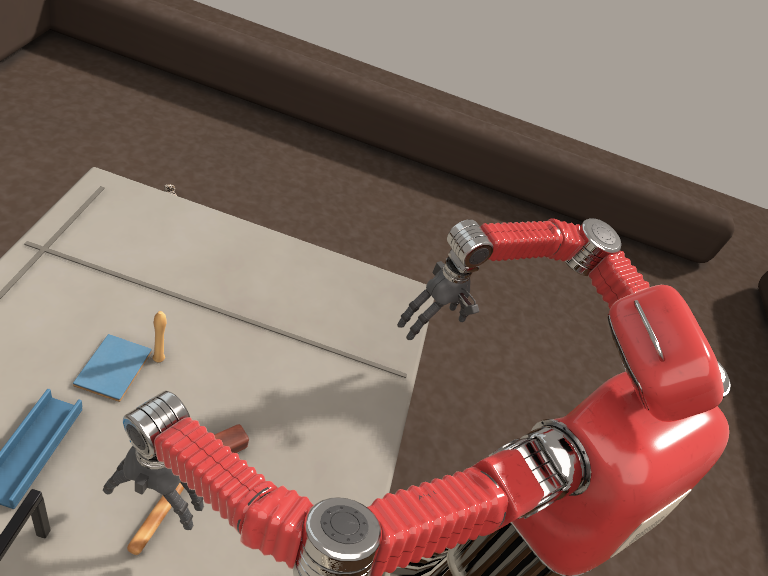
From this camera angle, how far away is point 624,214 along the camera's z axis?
3.528m

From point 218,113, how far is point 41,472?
262.0 cm

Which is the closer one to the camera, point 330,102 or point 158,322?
point 158,322

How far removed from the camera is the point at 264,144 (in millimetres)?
3392

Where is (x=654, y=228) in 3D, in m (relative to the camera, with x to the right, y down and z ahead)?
(1.468, -0.323, 3.547)

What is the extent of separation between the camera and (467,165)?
3533mm

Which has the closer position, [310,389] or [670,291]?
[670,291]

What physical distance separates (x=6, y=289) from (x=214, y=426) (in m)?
0.561

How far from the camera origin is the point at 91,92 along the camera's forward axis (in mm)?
3307

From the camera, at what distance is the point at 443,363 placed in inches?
106.03

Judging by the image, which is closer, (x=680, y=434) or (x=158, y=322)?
(x=680, y=434)

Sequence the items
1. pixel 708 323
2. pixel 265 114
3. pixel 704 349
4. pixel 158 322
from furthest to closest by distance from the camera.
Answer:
1. pixel 265 114
2. pixel 708 323
3. pixel 158 322
4. pixel 704 349

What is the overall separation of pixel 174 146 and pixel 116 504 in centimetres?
233.9

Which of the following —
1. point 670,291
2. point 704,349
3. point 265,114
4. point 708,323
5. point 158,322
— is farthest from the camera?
point 265,114

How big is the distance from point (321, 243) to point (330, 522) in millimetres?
2256

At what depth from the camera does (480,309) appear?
297.2 cm

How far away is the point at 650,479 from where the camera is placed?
39.37 inches

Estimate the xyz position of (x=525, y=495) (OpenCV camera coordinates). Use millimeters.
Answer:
(207, 304, 958)

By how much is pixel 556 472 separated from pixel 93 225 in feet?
4.090

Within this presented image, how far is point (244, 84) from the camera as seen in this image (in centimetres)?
349.3

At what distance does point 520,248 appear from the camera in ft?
4.355

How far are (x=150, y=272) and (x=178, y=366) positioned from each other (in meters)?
0.286

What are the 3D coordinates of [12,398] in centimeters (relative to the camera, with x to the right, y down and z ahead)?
(-72.3, 21.5, 127.1)
